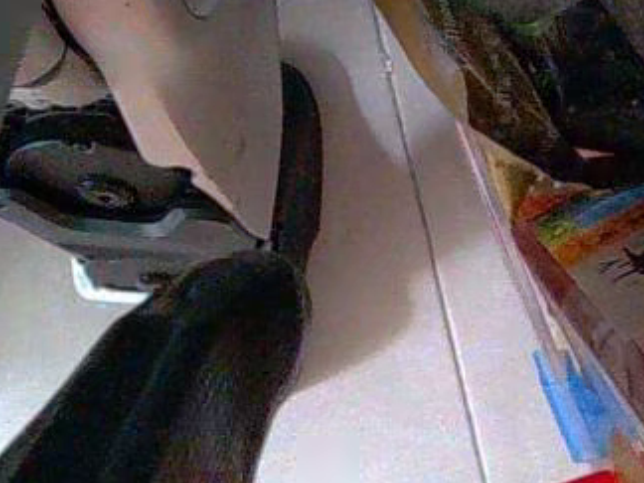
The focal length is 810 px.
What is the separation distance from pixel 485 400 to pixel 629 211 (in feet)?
1.17

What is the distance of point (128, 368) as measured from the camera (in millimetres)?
74

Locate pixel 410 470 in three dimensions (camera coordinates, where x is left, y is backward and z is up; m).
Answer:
(-0.065, -0.586, -0.164)

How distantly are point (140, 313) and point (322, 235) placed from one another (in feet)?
1.74

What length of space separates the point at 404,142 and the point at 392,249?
0.268ft

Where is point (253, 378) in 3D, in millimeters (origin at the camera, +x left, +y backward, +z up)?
(7, -89, -15)

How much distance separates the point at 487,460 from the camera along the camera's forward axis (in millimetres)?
578

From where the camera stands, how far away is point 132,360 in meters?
0.07

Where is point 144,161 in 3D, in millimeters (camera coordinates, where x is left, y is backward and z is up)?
(62, -296, 29)

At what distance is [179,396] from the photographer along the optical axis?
7.1 cm

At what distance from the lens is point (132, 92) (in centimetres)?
26.6

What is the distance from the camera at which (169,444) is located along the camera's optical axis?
2.66 inches

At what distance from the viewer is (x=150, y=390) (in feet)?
0.23

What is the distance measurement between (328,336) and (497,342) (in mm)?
125

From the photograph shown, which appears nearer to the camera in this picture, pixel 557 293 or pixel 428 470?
pixel 557 293

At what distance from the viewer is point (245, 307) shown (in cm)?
8.7

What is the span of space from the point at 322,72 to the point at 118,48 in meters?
0.36

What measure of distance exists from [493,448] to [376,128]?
0.25m

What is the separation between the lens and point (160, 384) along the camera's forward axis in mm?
72
